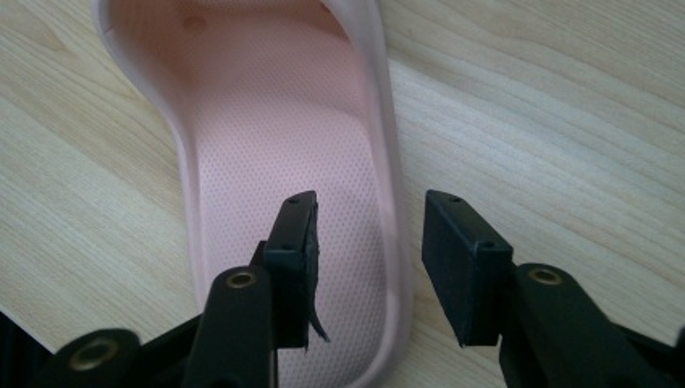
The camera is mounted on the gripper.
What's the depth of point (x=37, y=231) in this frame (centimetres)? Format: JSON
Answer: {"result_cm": 17.2}
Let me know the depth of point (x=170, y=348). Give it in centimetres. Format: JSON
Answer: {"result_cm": 6.2}
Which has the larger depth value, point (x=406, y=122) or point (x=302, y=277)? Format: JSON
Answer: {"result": "point (x=406, y=122)"}
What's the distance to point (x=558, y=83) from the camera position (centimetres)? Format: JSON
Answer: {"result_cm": 16.5}
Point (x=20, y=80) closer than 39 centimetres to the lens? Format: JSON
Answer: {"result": true}
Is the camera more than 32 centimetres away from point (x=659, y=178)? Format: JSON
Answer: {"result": false}
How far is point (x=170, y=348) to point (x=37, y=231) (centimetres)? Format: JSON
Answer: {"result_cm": 16.3}
